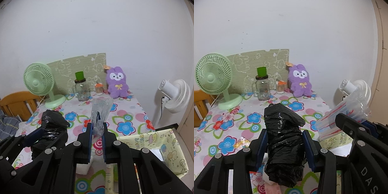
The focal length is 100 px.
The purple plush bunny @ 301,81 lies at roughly 58.3 cm from the camera.
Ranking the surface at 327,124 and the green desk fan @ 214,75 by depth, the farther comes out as the green desk fan @ 214,75.
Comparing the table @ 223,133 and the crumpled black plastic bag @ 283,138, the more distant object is the table.
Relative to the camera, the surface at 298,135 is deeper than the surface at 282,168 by 3.8 cm.
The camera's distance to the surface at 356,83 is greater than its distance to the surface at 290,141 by 61.8 cm.
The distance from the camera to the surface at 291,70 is 61.5 cm.
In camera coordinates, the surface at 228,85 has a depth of 41.8 cm.
